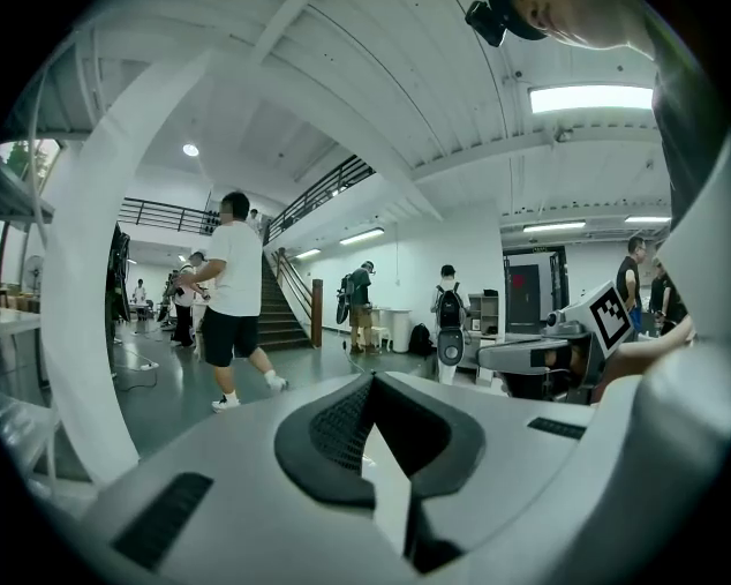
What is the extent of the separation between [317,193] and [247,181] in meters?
3.197

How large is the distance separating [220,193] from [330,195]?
4169 mm

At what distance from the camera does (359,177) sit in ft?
9.810

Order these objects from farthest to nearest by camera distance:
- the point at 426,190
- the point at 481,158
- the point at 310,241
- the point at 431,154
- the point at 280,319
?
the point at 310,241
the point at 280,319
the point at 426,190
the point at 431,154
the point at 481,158

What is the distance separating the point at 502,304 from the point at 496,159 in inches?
78.38

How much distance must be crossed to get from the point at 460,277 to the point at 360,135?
247.8 cm

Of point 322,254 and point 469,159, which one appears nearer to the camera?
point 469,159

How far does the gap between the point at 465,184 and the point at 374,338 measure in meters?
2.802

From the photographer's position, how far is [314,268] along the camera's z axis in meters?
5.042

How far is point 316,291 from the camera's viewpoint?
3.147 m

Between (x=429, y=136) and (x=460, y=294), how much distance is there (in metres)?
1.844

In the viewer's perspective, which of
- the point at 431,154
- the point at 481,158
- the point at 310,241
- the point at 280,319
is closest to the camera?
the point at 481,158

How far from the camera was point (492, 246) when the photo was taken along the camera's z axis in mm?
2391

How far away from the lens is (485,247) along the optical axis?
2458 mm

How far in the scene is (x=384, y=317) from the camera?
3.200 m

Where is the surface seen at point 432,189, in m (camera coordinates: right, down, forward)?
(1.018, -1.555, 2.314)

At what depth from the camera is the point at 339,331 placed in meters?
4.248

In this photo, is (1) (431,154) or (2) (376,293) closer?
(1) (431,154)

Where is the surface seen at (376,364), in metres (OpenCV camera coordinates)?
(0.156, 1.031, 2.404)

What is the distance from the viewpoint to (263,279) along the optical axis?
13.217 feet

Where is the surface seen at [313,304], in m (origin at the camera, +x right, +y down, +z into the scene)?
(-0.968, 0.214, 3.144)

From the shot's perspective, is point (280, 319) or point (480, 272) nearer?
point (480, 272)

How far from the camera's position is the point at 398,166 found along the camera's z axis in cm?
173.5
